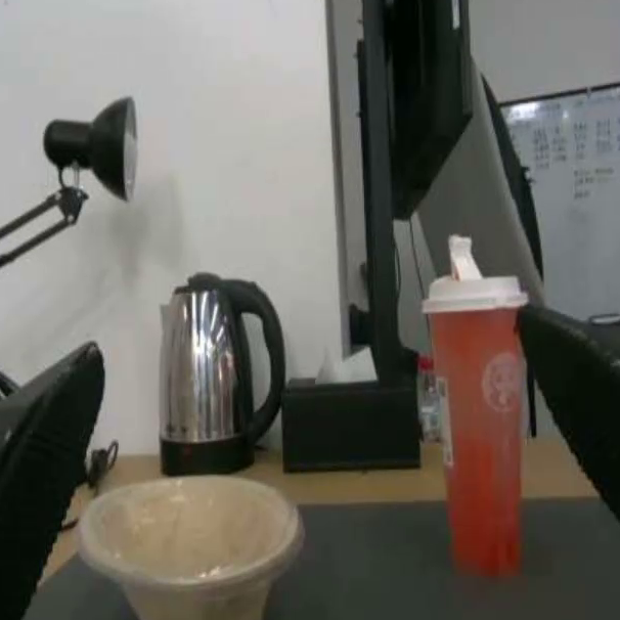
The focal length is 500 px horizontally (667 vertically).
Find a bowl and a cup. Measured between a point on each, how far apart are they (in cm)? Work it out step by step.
Bowl: at (195, 548), depth: about 41.6 cm
Cup: at (472, 313), depth: about 40.7 cm
Difference across the image: about 27.2 cm
Depth difference = 41.6 - 40.7 = 0.9 cm
Straight-line distance = sqrt(difference across the image^2 + depth difference^2) = sqrt(27.2^2 + 0.9^2) = 27.2 cm
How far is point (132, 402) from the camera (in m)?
0.954
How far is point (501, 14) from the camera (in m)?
2.716
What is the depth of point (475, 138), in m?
1.684
